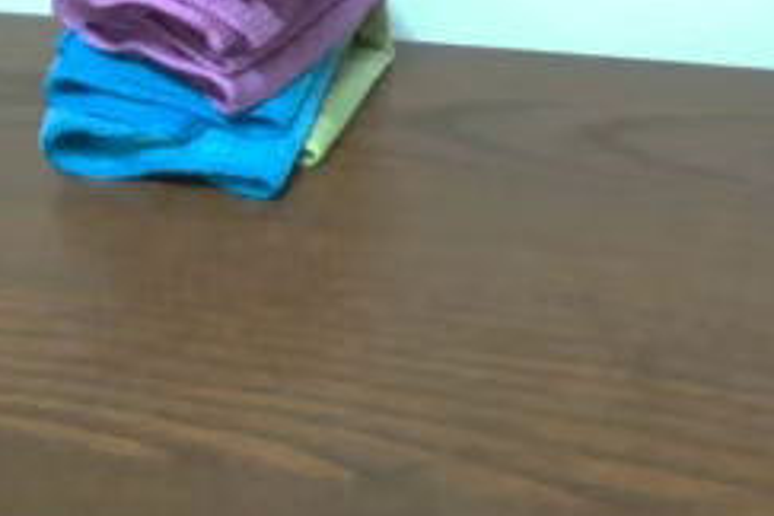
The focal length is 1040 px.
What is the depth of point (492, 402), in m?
0.359
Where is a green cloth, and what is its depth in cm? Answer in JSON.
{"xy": [339, 103], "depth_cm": 51.2}
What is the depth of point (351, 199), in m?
0.463
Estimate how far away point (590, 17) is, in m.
0.609
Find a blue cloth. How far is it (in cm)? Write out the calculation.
Pixel: (135, 129)
Edges: (50, 108), (311, 123)
Span in pixels = √((311 - 50)² + (123 - 108)²) = 261 px
True span ≈ 11.5 cm
Distance from the camera = focal length × true span / span in pixels = 1040 × 11.5 / 261 = 45.8 cm
